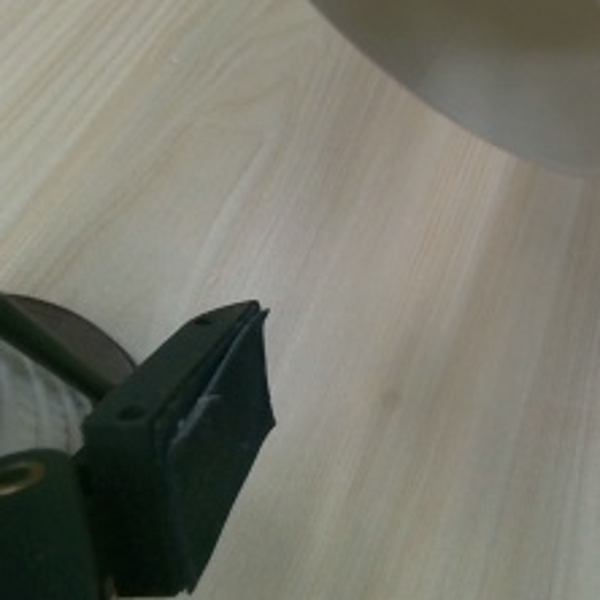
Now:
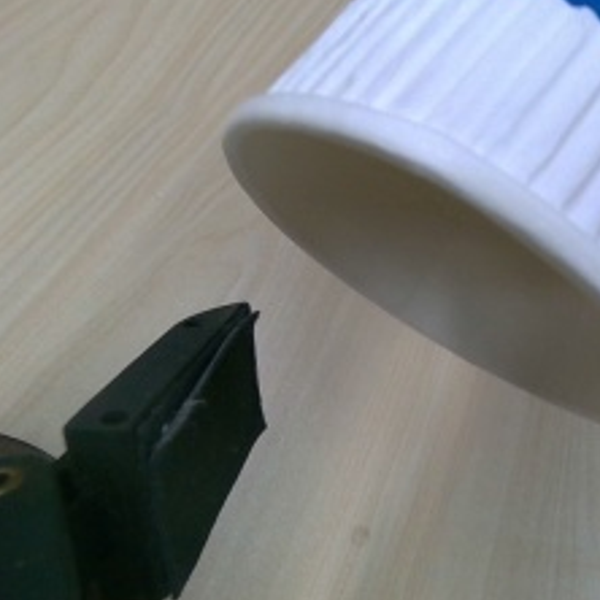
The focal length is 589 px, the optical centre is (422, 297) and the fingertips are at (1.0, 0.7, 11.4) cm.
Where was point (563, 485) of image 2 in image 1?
[595, 354]
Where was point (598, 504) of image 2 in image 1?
out of view
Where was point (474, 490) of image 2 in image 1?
[505, 358]
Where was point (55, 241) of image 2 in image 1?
[70, 109]
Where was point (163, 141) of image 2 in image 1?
[173, 1]
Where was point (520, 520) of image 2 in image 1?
[551, 389]
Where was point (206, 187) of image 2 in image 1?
[222, 51]
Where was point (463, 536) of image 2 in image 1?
[494, 401]
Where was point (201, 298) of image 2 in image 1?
[223, 166]
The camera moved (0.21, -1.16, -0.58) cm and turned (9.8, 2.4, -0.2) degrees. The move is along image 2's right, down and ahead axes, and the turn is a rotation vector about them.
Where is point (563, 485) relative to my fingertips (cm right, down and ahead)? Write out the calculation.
In image 1: (595, 354)
Lens distortion: small
Without the rotation = (595, 354) rotated by (-9.8, -2.4, 0.2) degrees = (573, 458)
Disparity in y = 458 − 485 = -27 px
Pixels from centre = 458 − 297 = 161 px
Depth = (focal length × move down − pixels from centre × move ahead) / disparity = (589 × (-1.16) − 161 × (-0.58)) / (-27) = (-683.24 − (-93.38)) / (-27) = -589.86 / (-27) = 21.8 cm
Right of the camera = (x − centre x) × depth / focal length = (563 − 422) × 21.8 / 589 = 5.2 cm
Down from the camera = (y − centre y) × depth / focal length = (485 − 297) × 21.8 / 589 = 7.0 cm
From the fingertips = (right, down, depth) − fingertips = (5.2, 7.0, 21.8) − (1.0, 0.7, 11.4) = (4.2, 6.3, 10.4) cm
Would the fingertips close on that exact spot? no
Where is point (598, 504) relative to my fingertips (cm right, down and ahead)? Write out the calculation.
In image 1: out of view, so can't triangulate
Depth ≈ 20.8 cm
Right of the camera = (x − centre x) × depth / focal length = (598 − 422) × 20.8 / 589 = 6.2 cm
Down from the camera = (y − centre y) × depth / focal length = (504 − 297) × 20.8 / 589 = 7.3 cm
From the fingertips = (right, down, depth) − fingertips = (6.2, 7.3, 20.8) − (1.0, 0.7, 11.4) = (5.2, 6.6, 9.4) cm
Would the fingertips close on that exact spot? no
